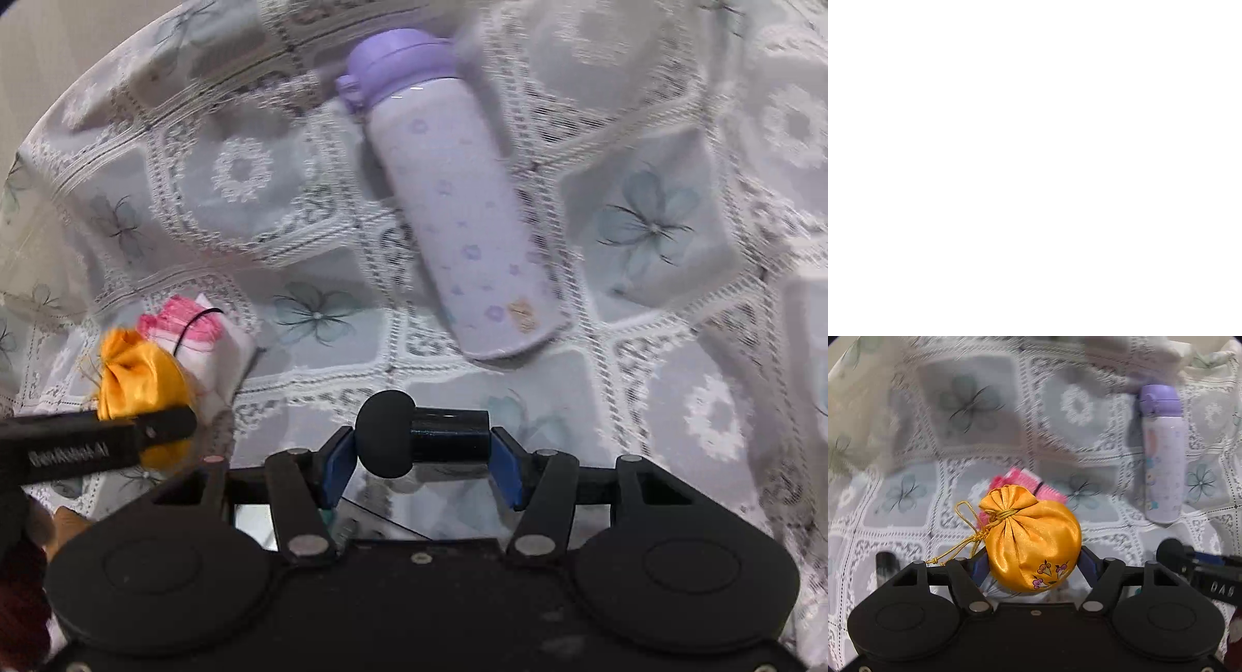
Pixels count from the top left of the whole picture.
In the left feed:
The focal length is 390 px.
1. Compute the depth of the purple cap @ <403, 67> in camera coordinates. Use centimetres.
Roughly 16.0 centimetres.
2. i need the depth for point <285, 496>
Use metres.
Roughly 0.072 metres.
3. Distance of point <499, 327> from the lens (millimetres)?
Roughly 200 millimetres.
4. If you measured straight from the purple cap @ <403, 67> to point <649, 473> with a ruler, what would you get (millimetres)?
Roughly 200 millimetres.
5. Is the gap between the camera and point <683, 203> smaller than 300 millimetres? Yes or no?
Yes.
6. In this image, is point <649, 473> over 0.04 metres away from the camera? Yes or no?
Yes.
